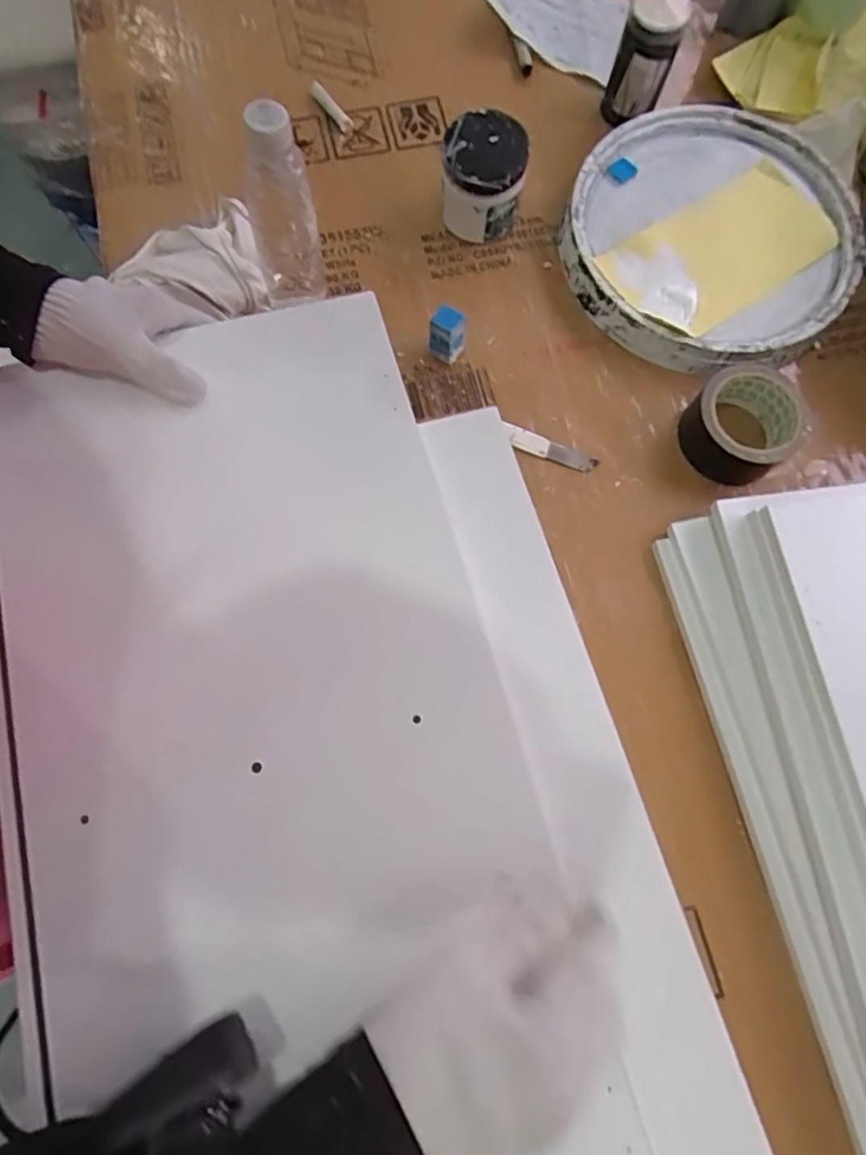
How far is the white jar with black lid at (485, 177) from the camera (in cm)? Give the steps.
Edge pixels: (486, 109), (485, 243)
True span ≈ 13.2 cm
Span in the image = √((486 − 485)² + (243 − 109)²) = 134 px
Focal length ≈ 600 px
Depth = focal length × true span / span in the image = 600 × 13.2 / 134 = 59.1 cm
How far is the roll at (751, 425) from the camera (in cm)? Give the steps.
Edge pixels: (695, 471), (789, 379)
True span ≈ 12.0 cm
Span in the image = √((789 − 695)² + (471 − 379)²) = 132 px
Depth = focal length × true span / span in the image = 600 × 12.0 / 132 = 54.5 cm
